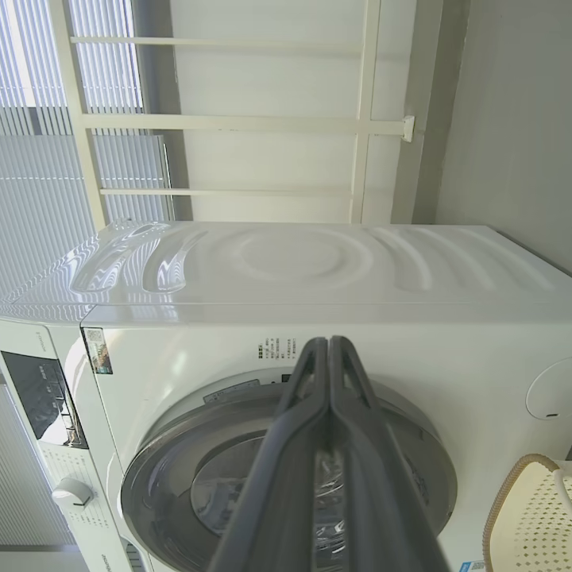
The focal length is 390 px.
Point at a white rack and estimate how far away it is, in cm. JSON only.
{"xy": [85, 121], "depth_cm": 86.5}
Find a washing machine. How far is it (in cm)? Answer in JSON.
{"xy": [148, 338], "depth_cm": 41.7}
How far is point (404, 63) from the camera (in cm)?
100.2
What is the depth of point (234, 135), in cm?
103.0
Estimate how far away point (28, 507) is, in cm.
155.3
